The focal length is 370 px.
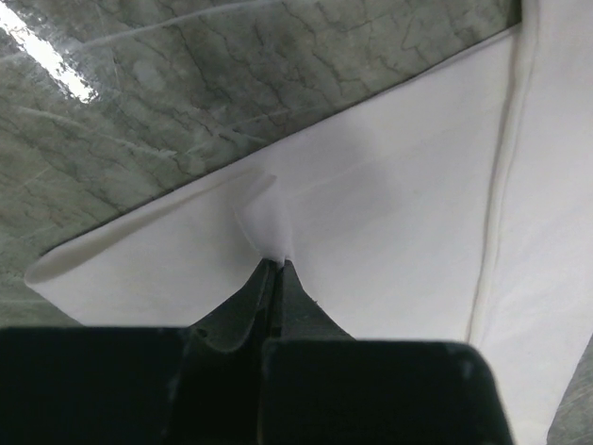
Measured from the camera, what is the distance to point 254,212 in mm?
147

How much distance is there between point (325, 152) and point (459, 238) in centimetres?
9.3

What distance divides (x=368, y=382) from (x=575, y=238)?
0.240 metres

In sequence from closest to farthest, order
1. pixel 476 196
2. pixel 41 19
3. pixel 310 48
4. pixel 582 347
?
pixel 41 19 < pixel 310 48 < pixel 476 196 < pixel 582 347

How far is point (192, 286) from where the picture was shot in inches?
6.35

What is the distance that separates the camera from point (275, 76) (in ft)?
0.390

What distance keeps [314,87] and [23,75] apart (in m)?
0.086

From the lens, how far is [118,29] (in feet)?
0.331

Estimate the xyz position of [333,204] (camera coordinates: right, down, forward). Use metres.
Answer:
(0.015, -0.008, 0.155)

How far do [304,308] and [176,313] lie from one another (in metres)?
0.097

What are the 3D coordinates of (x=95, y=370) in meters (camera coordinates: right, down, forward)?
(-0.017, 0.013, 0.031)

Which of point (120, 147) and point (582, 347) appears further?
point (582, 347)

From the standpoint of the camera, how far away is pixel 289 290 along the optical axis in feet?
0.348

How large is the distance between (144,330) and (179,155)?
0.102 metres

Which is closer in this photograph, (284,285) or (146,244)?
(284,285)

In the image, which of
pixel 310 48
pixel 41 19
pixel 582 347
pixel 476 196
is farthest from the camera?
pixel 582 347

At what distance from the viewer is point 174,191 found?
0.134m

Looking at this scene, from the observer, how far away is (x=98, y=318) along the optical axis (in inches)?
6.21

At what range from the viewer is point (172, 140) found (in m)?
0.123

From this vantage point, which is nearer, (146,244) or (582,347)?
(146,244)

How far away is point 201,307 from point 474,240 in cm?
14.2

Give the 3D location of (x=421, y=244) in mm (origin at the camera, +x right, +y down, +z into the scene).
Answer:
(62, 11, 184)

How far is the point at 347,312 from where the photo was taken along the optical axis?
202mm
